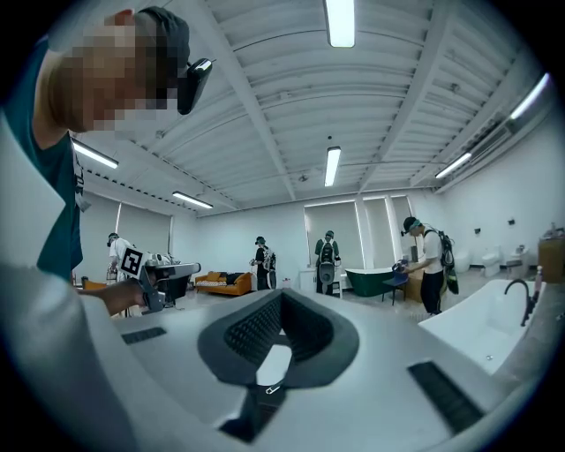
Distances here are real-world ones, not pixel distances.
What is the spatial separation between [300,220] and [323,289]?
1.934 metres

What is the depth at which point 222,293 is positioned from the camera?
340.8cm

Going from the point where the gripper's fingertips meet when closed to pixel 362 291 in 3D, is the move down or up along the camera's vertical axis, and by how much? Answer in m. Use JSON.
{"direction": "down", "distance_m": 1.490}

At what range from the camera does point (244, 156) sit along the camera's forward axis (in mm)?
2070

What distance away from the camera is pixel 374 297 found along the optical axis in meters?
2.369

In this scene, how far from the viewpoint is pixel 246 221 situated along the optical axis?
417.8 centimetres

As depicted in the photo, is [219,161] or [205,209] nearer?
[219,161]

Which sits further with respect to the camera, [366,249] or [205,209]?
[205,209]

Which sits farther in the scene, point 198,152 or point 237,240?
point 237,240

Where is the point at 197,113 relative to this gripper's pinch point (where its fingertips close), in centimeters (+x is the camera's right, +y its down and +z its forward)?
(-100.3, -135.7, 103.5)

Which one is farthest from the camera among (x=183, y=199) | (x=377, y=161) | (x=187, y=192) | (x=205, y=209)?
(x=205, y=209)

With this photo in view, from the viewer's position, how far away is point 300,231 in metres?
3.746

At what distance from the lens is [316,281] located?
2919mm

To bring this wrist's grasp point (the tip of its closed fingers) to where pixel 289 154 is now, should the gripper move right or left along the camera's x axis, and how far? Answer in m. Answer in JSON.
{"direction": "right", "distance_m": 0.106}

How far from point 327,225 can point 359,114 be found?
2.823 m

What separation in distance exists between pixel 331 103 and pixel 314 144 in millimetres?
718

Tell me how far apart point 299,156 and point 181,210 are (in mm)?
4256

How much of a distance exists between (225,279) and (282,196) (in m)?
3.040

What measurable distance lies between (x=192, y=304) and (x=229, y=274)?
51.85 inches

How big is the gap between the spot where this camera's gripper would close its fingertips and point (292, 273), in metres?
3.674

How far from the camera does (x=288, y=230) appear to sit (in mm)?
3826

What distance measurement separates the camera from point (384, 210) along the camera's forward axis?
3.420m

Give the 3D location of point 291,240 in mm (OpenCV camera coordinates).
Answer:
(239, 463, 3742)

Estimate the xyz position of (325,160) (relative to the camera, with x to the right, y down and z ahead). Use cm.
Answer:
(78.9, -120.2, 231.8)

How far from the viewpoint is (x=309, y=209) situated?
12.773 feet

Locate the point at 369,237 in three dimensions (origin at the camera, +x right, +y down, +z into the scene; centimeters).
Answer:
(237.2, 37.9, 331.1)

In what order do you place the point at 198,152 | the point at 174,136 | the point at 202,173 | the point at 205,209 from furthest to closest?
1. the point at 205,209
2. the point at 202,173
3. the point at 198,152
4. the point at 174,136
